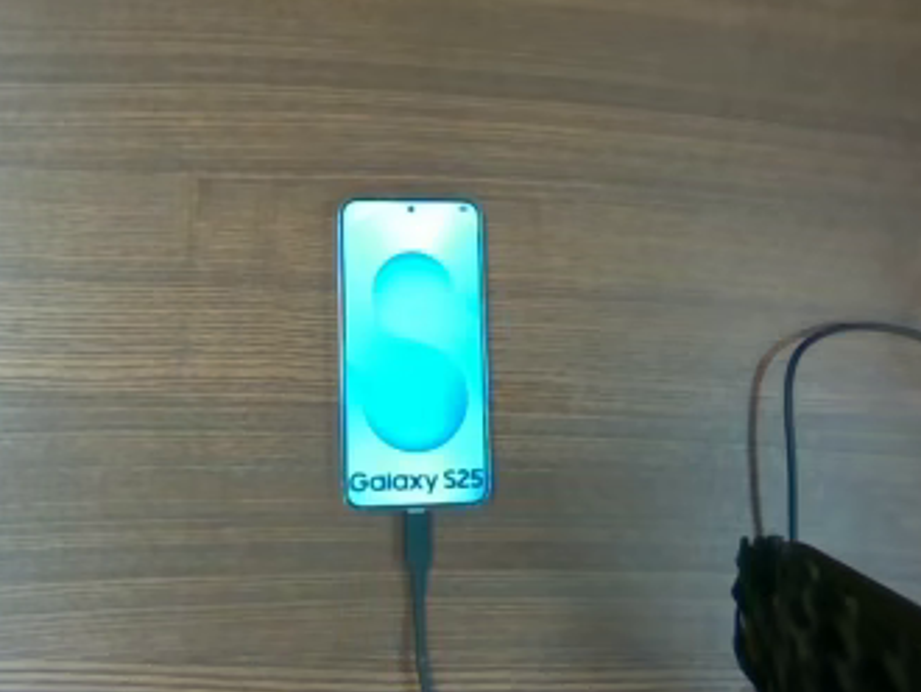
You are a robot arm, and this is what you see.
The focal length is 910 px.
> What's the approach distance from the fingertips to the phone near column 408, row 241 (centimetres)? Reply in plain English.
The fingertips would come level with the phone near column 408, row 241 after a forward move of 32.6 cm.
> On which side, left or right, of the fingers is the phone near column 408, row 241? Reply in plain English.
To center on the phone near column 408, row 241, the arm must translate right.
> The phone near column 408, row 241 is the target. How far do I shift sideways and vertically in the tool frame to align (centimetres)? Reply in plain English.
The sideways and vertical offset from the gripper's axis to the phone near column 408, row 241 is 3.6 cm right and 11.1 cm down.
